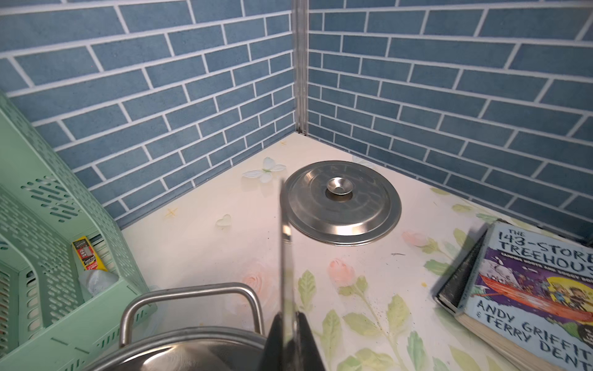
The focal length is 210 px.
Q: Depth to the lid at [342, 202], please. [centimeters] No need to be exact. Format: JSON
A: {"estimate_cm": 43}
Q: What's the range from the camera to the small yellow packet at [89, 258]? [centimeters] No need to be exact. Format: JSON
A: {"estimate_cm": 38}
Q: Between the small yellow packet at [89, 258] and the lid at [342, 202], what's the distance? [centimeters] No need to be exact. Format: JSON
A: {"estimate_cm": 49}
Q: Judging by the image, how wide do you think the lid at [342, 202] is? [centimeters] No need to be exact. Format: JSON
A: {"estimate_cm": 24}
